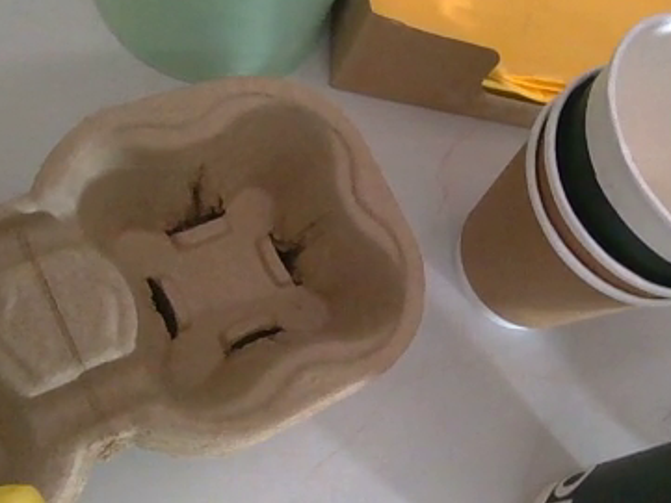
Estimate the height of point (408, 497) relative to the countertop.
Its height is 0 millimetres.
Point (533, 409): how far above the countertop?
Its height is 0 millimetres.
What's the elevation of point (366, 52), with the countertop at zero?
Its height is 32 millimetres.
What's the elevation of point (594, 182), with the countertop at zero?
Its height is 117 millimetres.
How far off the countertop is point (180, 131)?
Its height is 79 millimetres.
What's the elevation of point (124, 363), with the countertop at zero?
Its height is 76 millimetres.
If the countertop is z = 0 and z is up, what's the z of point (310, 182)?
It's 67 millimetres up.
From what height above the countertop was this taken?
The camera is at 285 millimetres.
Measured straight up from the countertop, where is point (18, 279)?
It's 82 millimetres up.
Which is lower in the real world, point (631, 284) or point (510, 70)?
It's point (510, 70).
